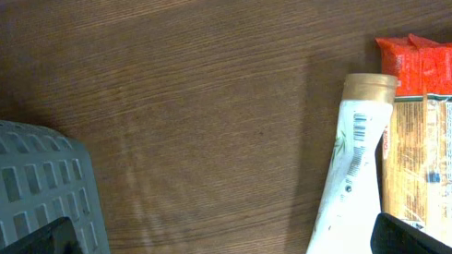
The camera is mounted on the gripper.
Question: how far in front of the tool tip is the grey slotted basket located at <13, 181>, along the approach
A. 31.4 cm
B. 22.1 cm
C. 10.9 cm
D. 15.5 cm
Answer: C. 10.9 cm

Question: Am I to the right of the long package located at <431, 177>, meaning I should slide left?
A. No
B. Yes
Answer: A. No

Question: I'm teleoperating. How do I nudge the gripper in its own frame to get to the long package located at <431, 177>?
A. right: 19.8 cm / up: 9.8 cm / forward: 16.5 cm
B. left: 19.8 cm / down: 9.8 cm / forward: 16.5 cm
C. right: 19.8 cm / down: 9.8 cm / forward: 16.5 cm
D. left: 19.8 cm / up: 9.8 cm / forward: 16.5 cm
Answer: C. right: 19.8 cm / down: 9.8 cm / forward: 16.5 cm

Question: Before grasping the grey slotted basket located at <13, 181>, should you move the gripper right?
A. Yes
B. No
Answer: B. No

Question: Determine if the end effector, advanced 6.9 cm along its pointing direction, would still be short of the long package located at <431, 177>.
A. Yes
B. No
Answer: A. Yes

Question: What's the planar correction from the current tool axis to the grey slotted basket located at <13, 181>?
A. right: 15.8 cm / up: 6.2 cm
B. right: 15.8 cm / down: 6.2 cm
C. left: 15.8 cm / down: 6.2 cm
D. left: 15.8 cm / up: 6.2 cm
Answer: C. left: 15.8 cm / down: 6.2 cm

